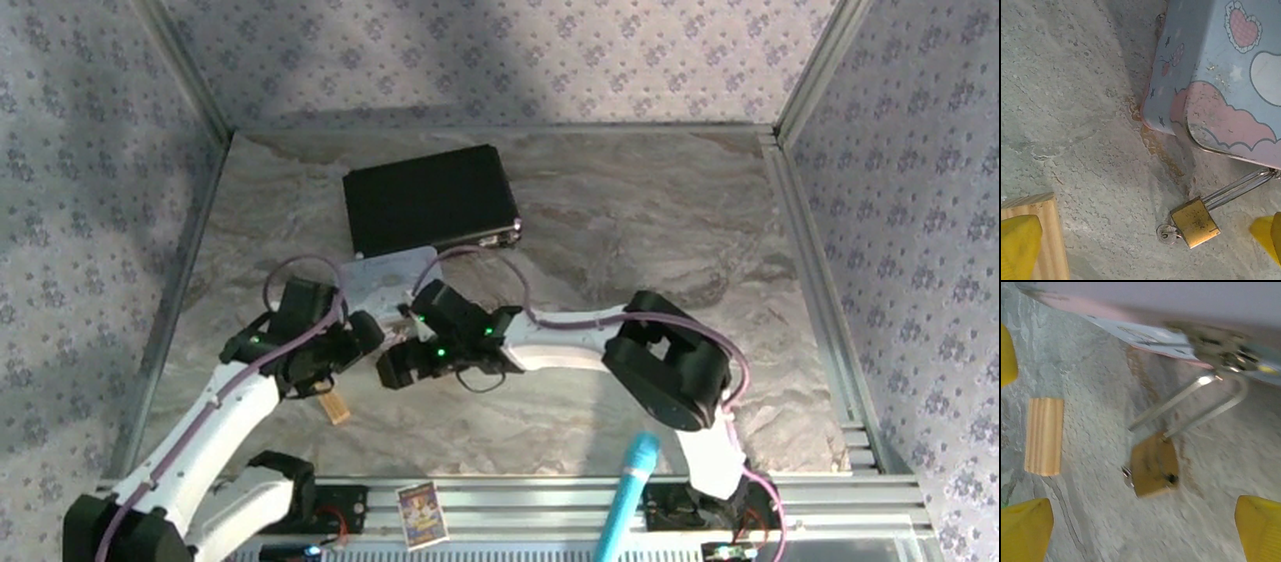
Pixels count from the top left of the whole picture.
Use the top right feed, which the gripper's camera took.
Please tell me whether the key at pixel [1169, 233] or the wooden block at pixel [1051, 238] is farther from the camera.
The key
Which is nearest the camera out of the pastel tin at pixel [1253, 76] and the small brass padlock at pixel [1196, 223]?
The pastel tin
From this vantage point, how far off is point [1097, 81]?
Roughly 14.3 centimeters
Which is at less depth: point [1255, 66] or point [1183, 150]?
Point [1255, 66]
what is distance of point [1152, 80] to the camera
Roughly 13.9 centimeters
what depth is point [1137, 141] at
Roughly 15.6 centimeters
From this vantage point, how far off is point [1095, 247]?
Roughly 15.7 centimeters
